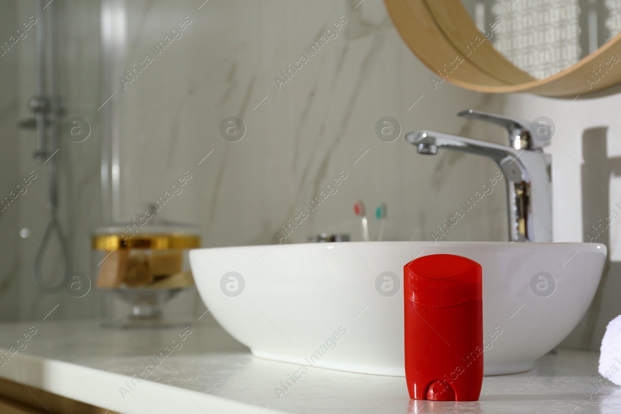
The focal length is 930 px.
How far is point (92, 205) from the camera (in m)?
1.842
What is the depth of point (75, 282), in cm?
179.5
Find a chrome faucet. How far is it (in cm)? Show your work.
Position in the image: (514, 168)
Edge pixels: (458, 115), (551, 213)
Size in pixels = √((551 - 458)² + (213 - 115)²) = 135 px
True size ≈ 14.6 cm
Depth = focal length × true size / size in pixels = 930 × 14.6 / 135 = 100.6 cm
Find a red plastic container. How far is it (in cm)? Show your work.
Position in the image: (444, 328)
Edge pixels: (441, 254), (445, 400)
Size in pixels = √((445 - 441)² + (400 - 254)²) = 146 px
True size ≈ 11.9 cm
Depth = focal length × true size / size in pixels = 930 × 11.9 / 146 = 75.8 cm
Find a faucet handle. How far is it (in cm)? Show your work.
Position in the image: (511, 127)
Edge pixels: (462, 110), (546, 146)
Size in pixels = √((546 - 462)² + (146 - 110)²) = 91 px
True size ≈ 10.0 cm
Depth = focal length × true size / size in pixels = 930 × 10.0 / 91 = 102.2 cm
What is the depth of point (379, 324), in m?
0.847
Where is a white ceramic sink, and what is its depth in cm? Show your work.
Position in the image: (370, 319)
Edge pixels: (205, 300), (594, 294)
Size in pixels = √((594 - 205)² + (300 - 294)²) = 389 px
True size ≈ 36.3 cm
Depth = focal length × true size / size in pixels = 930 × 36.3 / 389 = 86.8 cm
